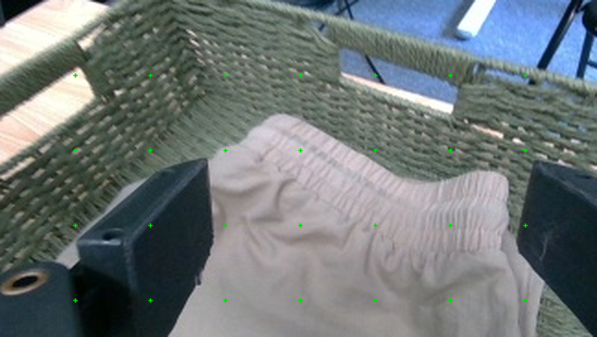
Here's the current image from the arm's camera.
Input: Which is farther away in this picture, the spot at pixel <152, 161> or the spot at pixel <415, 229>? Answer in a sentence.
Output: The farther one is the spot at pixel <152, 161>.
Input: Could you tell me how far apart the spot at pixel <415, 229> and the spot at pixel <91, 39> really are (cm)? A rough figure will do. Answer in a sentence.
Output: It comes to 25 cm.
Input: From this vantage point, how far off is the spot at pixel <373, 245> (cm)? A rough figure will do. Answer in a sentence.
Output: The spot at pixel <373, 245> sits about 23 cm away.
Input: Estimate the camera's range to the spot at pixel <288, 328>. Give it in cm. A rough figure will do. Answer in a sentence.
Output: It's roughly 23 cm from the lens.
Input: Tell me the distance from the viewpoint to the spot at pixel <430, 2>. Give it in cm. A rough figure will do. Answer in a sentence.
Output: Its depth is about 155 cm.
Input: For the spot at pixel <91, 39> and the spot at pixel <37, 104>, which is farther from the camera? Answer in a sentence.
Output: The more distant is the spot at pixel <37, 104>.
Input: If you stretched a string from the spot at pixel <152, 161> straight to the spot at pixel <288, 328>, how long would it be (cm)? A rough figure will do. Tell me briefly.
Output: 19 cm
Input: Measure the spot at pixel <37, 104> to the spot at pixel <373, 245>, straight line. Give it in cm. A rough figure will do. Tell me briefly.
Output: 37 cm or so.
